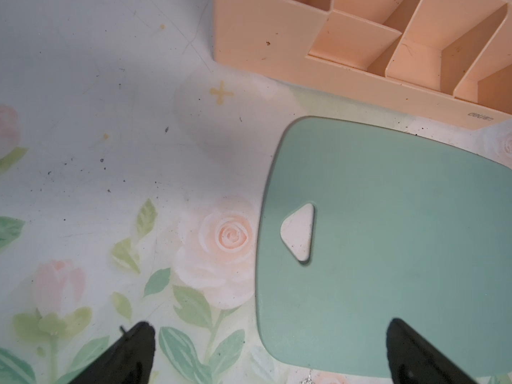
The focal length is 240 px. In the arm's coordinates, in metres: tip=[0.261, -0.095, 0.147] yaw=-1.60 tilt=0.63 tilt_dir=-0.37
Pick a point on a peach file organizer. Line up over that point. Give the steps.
Peach file organizer: pixel (378, 31)
Spot straight below the gripper: (238, 252)
Offset right in the image ≈ 0.115 m
Offset up in the image ≈ 0.186 m
Image right, in the arm's axes = (cos(yaw), sin(yaw)) = (cos(-1.60), sin(-1.60)) = (-0.029, -1.000)
Image up, in the arm's axes = (-sin(yaw), cos(yaw)) = (1.000, -0.029)
Move = offset right * image right + offset up * image up = 0.115 * (-0.029, -1.000) + 0.186 * (1.000, -0.029) = (0.183, -0.120) m
New position = tip + move = (0.261, -0.095) + (0.183, -0.120) = (0.444, -0.215) m
Length of the move = sqrt(0.183^2 + (-0.120)^2) = 0.219 m
Lined up before moving (within 0.02 m)? 0.219 >= 0.02, so no
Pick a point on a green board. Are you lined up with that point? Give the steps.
Green board: pixel (421, 247)
Spot straight below the gripper: (238, 252)
Offset right in the image ≈ 0.207 m
Offset up in the image ≈ -0.001 m
Image right, in the arm's axes = (cos(yaw), sin(yaw)) = (cos(-1.60), sin(-1.60)) = (-0.029, -1.000)
Image up, in the arm's axes = (-sin(yaw), cos(yaw)) = (1.000, -0.029)
Move = offset right * image right + offset up * image up = 0.207 * (-0.029, -1.000) + (-0.001) * (1.000, -0.029) = (-0.007, -0.207) m
New position = tip + move = (0.261, -0.095) + (-0.007, -0.207) = (0.254, -0.302) m
Length of the move = sqrt((-0.007)^2 + (-0.207)^2) = 0.207 m
Lined up (within 0.02 m)? 0.207 >= 0.02, so no
